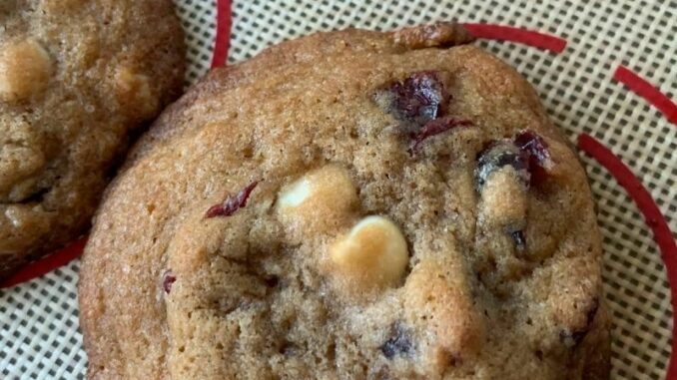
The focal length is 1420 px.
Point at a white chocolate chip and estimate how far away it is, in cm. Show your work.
Pixel: (318, 201)
Edge pixels: (282, 220), (351, 183)
Size in pixels = √((351 − 282)² + (220 − 183)²) = 78 px
Real size ≈ 1.0 cm
Distance from the camera = focal length × real size ÷ size in pixels = 1420 × 1.0 ÷ 78 = 18.2 cm
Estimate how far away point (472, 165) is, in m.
0.186
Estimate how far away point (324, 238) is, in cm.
18.0
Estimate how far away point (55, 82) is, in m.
0.203
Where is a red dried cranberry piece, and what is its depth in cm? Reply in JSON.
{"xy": [436, 130], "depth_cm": 18.7}
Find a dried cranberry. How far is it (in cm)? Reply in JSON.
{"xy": [419, 97], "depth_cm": 19.1}
